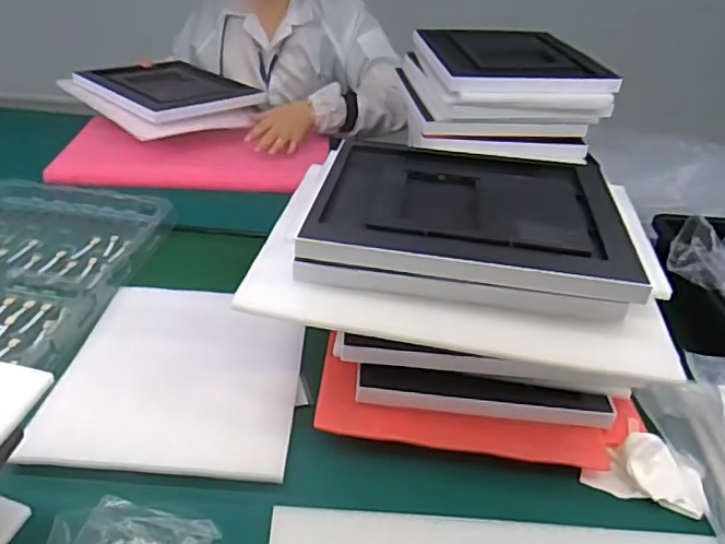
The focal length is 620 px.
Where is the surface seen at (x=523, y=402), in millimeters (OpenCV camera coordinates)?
(160, 130, 629)

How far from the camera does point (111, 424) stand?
596mm

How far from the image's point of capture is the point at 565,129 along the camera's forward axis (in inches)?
35.34

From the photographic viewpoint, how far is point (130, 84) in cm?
112.9

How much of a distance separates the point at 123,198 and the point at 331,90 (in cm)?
44.7

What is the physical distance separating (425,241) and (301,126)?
0.668 metres

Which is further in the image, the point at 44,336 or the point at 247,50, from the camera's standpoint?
the point at 247,50

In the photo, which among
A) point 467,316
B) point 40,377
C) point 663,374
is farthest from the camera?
point 467,316

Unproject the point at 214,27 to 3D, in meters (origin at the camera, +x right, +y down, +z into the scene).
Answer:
(-0.317, -0.522, 1.293)

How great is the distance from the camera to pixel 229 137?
1093 millimetres

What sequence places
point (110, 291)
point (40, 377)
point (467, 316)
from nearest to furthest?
point (40, 377), point (467, 316), point (110, 291)

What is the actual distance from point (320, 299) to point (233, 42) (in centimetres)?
90.3

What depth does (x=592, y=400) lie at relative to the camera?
0.617 m

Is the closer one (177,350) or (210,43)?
(177,350)

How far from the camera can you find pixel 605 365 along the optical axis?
548 mm

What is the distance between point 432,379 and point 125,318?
376mm

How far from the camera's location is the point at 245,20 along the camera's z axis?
49.26 inches

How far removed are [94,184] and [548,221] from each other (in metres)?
0.729

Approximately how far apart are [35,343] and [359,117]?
29.50 inches

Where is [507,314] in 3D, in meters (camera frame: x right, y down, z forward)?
(0.135, 0.039, 0.587)

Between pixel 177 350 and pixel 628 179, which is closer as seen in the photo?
pixel 177 350

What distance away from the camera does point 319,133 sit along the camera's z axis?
3.818ft

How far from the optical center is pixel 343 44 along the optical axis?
1228 millimetres
